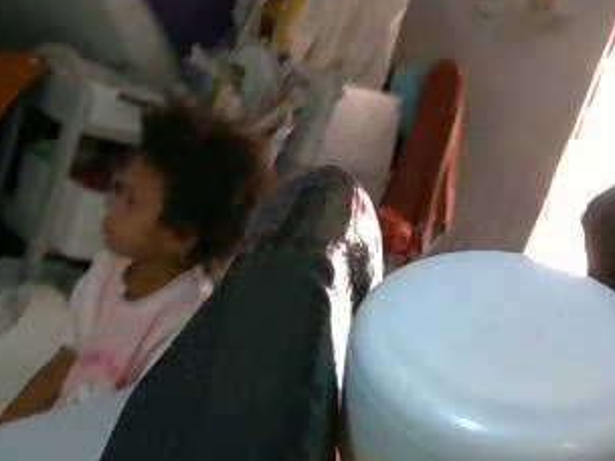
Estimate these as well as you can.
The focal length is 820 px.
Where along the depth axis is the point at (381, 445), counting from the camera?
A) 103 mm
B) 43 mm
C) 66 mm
C

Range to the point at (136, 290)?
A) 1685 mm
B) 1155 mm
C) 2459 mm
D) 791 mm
B

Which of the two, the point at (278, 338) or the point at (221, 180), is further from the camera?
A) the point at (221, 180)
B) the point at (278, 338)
A

